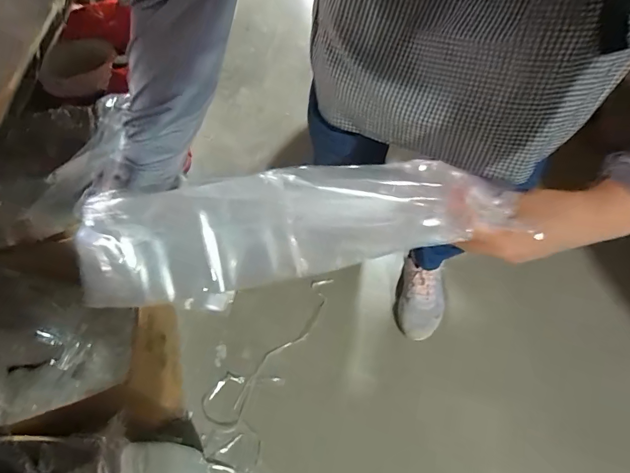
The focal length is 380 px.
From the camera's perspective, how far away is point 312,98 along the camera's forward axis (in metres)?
0.731

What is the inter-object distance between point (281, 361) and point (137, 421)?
12.62 inches

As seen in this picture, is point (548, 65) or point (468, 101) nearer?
point (548, 65)

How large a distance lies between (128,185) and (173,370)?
430 millimetres

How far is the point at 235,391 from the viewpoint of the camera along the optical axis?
823 mm

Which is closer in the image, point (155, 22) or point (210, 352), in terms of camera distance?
point (155, 22)

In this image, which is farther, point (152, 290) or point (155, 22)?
point (152, 290)

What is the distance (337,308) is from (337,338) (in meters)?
0.073

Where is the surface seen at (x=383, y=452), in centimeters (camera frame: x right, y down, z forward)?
(14.2, 45.4, 81.3)

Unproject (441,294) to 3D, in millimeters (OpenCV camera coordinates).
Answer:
(294, 136, 909)

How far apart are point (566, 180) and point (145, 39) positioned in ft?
3.852

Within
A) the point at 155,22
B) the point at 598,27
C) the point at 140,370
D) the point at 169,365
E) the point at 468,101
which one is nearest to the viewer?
the point at 155,22

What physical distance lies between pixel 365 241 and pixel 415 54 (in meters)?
0.307

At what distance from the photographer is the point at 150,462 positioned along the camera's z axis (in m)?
0.500

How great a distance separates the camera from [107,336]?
29.40 inches

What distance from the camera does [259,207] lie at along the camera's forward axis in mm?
464

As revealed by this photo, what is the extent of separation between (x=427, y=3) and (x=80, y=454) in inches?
31.12

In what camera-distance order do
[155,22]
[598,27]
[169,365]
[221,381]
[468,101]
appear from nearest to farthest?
[155,22] < [598,27] < [468,101] < [169,365] < [221,381]

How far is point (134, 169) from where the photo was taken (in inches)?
17.09

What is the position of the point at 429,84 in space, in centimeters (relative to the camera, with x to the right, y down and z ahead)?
(16.9, -22.6, 56.6)

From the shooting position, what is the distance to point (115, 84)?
3.148 ft

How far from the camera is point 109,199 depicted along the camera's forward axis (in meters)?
0.457

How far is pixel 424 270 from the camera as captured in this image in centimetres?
89.9
